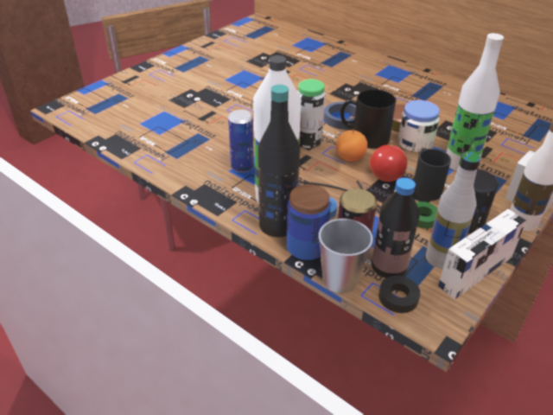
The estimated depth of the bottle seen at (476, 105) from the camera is 3.7 feet.
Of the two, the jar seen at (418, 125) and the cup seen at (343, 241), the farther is the jar.
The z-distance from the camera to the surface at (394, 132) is 4.5 feet.
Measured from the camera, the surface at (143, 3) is 13.9 feet away.
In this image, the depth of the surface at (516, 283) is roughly 6.0 feet.
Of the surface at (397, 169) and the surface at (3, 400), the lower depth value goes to the surface at (397, 169).
